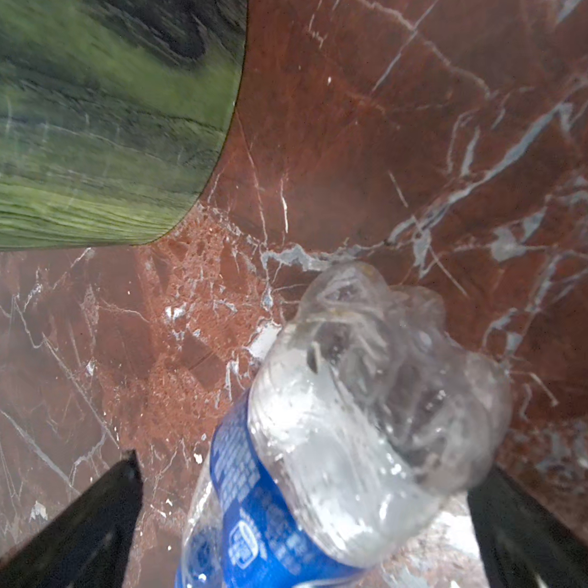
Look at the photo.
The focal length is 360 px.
<question>what correction lines the end effector up with the bottle? horizontal and vertical
(Unit: m) Answer in JSON. Use signs: + is right and up.</question>
<answer>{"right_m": 0.015, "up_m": 0.026}</answer>
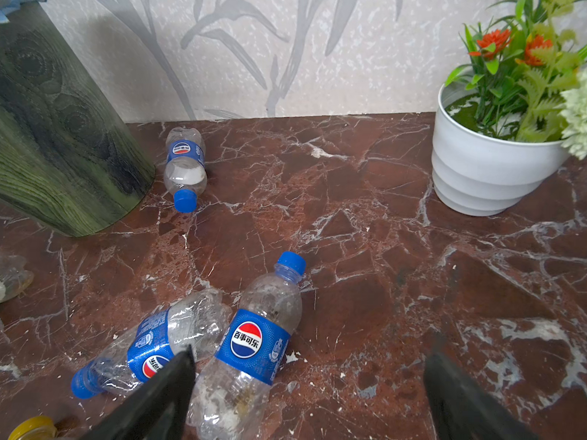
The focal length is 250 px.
<question>what correction lines the end effector up with the blue-labelled bottle at pixel x=231, y=390? horizontal and vertical
(Unit: m) Answer in JSON. Use signs: + is right and up.</question>
<answer>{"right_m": -0.056, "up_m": -0.106}</answer>
